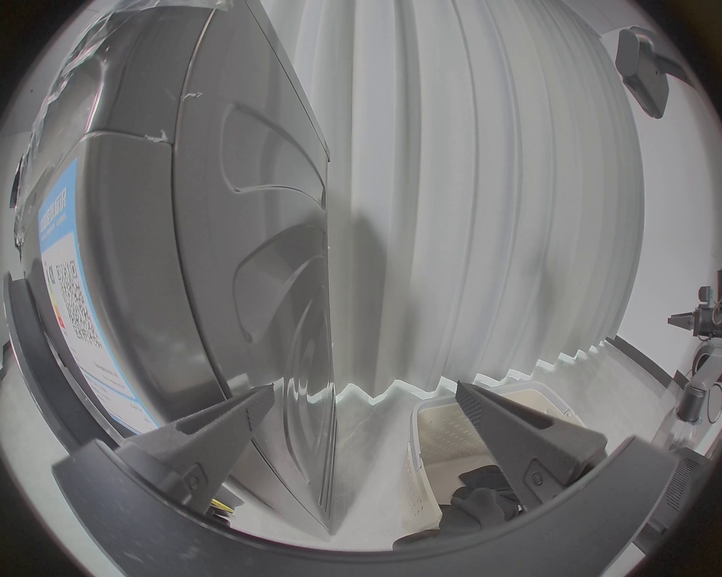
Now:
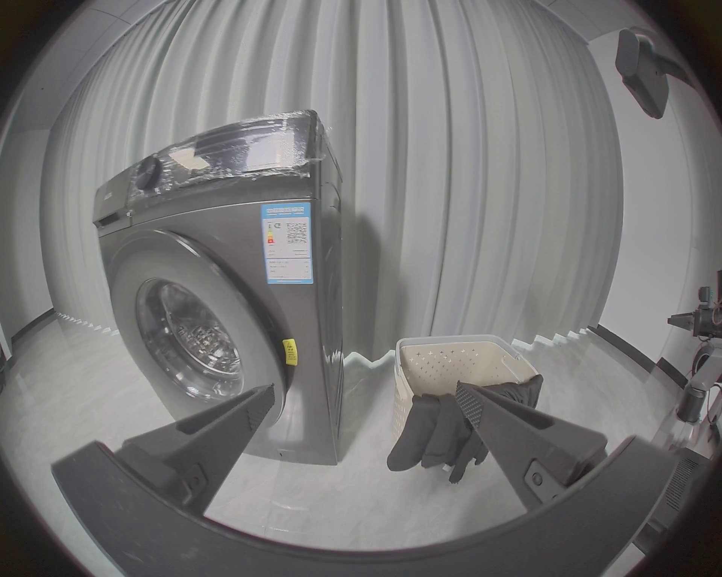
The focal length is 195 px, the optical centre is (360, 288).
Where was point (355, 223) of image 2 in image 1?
[352, 224]
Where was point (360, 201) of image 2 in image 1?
[358, 195]
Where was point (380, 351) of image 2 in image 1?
[383, 384]
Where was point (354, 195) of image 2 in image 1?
[350, 187]
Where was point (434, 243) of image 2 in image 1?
[458, 251]
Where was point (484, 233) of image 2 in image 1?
[516, 237]
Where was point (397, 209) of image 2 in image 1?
[408, 203]
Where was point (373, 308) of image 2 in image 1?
[376, 337]
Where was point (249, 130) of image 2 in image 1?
out of view
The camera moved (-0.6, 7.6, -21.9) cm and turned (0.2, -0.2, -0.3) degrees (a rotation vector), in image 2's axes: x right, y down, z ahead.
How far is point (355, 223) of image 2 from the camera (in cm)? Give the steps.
In image 1: (352, 224)
Lens distortion: small
Corrected for the turn = (352, 224) rotated by (-0.2, 0.2, 0.3) degrees = (353, 225)
Shift in x = 353 - 355 = -2 px, too small to triangulate
Depth ≈ 79.6 cm
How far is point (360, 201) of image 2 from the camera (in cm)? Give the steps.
In image 1: (358, 195)
Lens distortion: small
Corrected for the turn = (358, 195) rotated by (-0.2, 0.2, 0.3) degrees = (359, 196)
Shift in y = 196 - 201 = -5 px, too small to triangulate
Depth ≈ 76.0 cm
